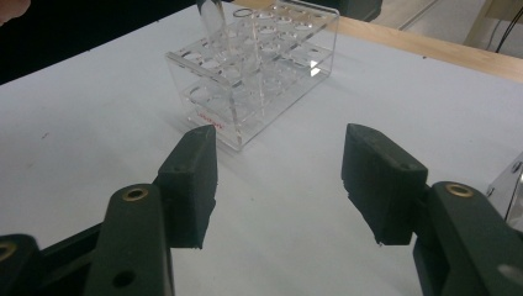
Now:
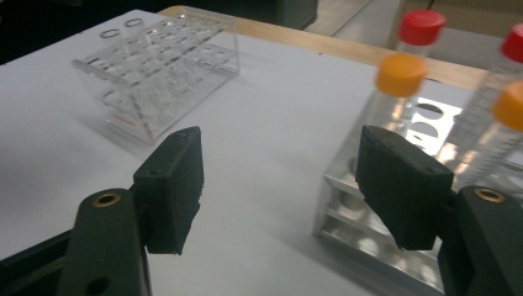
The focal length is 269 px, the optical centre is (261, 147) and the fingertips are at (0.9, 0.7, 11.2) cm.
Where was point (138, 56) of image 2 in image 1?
[235, 51]
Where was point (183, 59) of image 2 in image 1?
[281, 58]
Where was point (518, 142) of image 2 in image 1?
out of view
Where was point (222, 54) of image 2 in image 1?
[316, 53]
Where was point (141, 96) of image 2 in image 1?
[237, 98]
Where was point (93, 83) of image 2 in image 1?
[183, 78]
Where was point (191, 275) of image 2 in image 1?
out of view
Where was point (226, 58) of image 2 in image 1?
[321, 58]
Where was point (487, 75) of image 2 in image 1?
out of view
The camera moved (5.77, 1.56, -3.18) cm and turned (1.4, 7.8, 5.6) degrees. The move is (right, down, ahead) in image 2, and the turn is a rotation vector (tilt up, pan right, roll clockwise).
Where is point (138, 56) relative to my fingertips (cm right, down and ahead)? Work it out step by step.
In image 1: (235, 51)
Lens distortion: small
Without the rotation = (235, 51) rotated by (-1.4, -7.8, -5.6) degrees = (189, 61)
Parallax in x = 189 - 138 = 51 px
Pixels from centre = 189 - 261 = -72 px
Depth = (focal length * move right - pixels from centre * move ahead) / parallax = (269 * 5.77 - (-72) * (-3.18)) / 51 = (1552.13 - 228.96) / 51 = 1323.17 / 51 = 25.9 cm
Right of the camera = (x - centre x) * depth / focal length = (138 - 261) * 25.9 / 269 = -11.8 cm
Down from the camera = (y - centre y) * depth / focal length = (56 - 147) * 25.9 / 269 = -8.8 cm
Offset = (right, down, depth) - fingertips = (-11.8, -8.8, 25.9) - (0.9, 0.7, 11.2) = (-12.7, -9.5, 14.7) cm
If I closed now, would that point be between the fingertips? no
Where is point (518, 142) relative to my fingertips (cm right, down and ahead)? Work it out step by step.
In image 1: out of view, so can't triangulate
Estimated depth ≈ 11.0 cm
Right of the camera = (x - centre x) * depth / focal length = (518 - 261) * 11.0 / 269 = 10.5 cm
Down from the camera = (y - centre y) * depth / focal length = (142 - 147) * 11.0 / 269 = -0.2 cm
Offset = (right, down, depth) - fingertips = (10.5, -0.2, 11.0) - (0.9, 0.7, 11.2) = (9.6, -0.9, -0.2) cm
If I closed now, would that point be between the fingertips? no
